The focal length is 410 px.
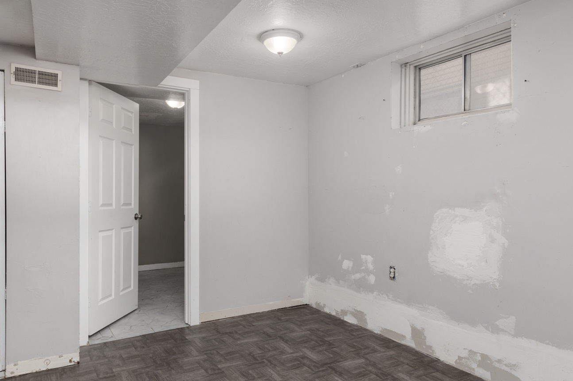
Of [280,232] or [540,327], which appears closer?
[540,327]

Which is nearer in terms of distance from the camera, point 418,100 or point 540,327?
point 540,327

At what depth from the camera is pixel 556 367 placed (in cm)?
228

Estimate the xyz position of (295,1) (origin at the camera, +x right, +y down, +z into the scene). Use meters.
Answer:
(0.04, -1.08, 2.33)

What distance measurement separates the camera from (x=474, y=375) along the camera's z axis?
267cm

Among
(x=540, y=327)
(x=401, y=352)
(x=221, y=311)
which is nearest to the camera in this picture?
(x=540, y=327)

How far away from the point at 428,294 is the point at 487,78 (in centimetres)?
156

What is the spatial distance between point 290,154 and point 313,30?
1559 millimetres

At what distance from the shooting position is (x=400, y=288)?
3.23 metres

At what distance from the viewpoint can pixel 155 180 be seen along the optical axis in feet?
20.2

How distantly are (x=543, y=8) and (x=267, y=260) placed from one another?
285 cm

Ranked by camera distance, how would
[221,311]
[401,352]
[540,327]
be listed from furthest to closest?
1. [221,311]
2. [401,352]
3. [540,327]

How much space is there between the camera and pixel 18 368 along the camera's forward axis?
2.53 m

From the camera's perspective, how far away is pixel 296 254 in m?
4.15

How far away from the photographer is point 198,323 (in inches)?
140

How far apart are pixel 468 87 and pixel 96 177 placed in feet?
9.56

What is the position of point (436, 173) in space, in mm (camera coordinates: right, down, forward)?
(1068, -121, 2975)

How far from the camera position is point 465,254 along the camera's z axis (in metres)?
2.78

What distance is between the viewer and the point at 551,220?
234 cm

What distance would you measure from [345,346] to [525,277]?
134 cm

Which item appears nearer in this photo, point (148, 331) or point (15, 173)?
point (15, 173)

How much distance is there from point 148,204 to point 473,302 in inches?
189

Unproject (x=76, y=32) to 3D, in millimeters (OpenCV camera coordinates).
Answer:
(-1140, -858, 2148)
